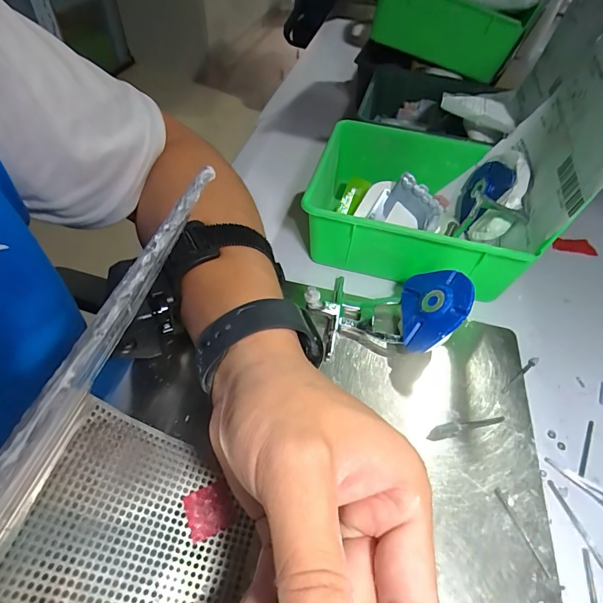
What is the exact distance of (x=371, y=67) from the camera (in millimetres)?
496

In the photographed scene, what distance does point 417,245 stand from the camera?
273mm

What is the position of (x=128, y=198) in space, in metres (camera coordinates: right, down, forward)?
(-0.123, -0.073, 0.266)

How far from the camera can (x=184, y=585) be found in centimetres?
17.2

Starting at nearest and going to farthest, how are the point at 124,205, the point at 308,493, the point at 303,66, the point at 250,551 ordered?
the point at 308,493
the point at 250,551
the point at 124,205
the point at 303,66

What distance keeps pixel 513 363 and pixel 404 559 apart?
7.75 inches

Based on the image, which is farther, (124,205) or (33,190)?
(124,205)

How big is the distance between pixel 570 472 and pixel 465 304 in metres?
0.12

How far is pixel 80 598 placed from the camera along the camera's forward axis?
0.500 feet

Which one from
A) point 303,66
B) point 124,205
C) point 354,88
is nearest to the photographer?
point 124,205

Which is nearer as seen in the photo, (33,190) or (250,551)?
(250,551)

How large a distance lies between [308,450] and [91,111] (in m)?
0.24

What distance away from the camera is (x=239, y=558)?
183 mm

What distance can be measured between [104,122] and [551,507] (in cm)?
35.7

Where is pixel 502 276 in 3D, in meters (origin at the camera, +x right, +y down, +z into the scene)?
(0.149, -0.018, 0.278)

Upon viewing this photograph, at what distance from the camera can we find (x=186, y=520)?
185mm

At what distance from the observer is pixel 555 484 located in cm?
22.1

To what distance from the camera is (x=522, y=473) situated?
223 millimetres

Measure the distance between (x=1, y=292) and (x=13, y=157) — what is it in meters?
0.08

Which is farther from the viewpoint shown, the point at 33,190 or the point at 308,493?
the point at 33,190

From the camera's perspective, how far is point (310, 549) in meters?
0.11

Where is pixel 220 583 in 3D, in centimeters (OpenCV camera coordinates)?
(-3.8, 13.2, 17.6)

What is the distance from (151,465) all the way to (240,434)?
8.1cm
